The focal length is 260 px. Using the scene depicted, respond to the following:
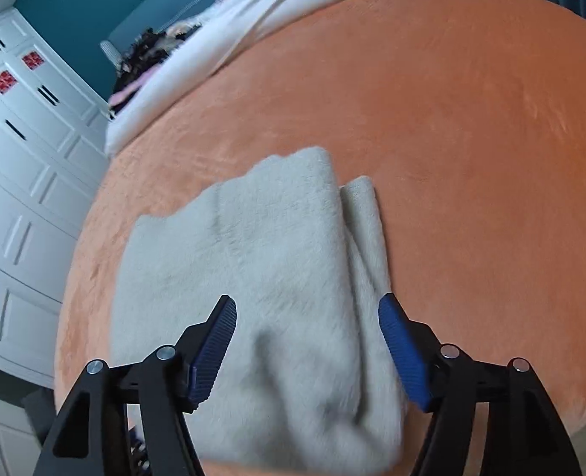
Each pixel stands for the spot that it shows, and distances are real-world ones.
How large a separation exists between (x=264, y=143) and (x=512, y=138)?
0.31 m

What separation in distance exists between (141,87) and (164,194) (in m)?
0.76

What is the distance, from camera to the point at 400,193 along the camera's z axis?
21.3 cm

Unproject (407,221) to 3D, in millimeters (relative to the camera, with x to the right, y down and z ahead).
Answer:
(92, -13, 199)

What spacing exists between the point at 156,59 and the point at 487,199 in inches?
53.58

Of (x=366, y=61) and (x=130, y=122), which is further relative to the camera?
(x=130, y=122)

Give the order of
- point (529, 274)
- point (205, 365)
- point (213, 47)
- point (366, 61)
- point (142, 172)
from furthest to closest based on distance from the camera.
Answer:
point (213, 47), point (142, 172), point (366, 61), point (529, 274), point (205, 365)

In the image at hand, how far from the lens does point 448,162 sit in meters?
0.20

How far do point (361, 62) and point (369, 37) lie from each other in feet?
0.41

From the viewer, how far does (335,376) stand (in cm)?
13.1

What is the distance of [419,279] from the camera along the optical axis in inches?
6.86

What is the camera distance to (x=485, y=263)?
15.2 cm

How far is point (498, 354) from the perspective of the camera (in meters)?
0.12

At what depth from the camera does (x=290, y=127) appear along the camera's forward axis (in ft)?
1.12

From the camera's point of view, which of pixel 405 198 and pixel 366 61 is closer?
pixel 405 198

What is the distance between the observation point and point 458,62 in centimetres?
25.5

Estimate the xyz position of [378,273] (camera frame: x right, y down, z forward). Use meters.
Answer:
(0.059, 0.025, 0.174)

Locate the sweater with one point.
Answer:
(262, 288)
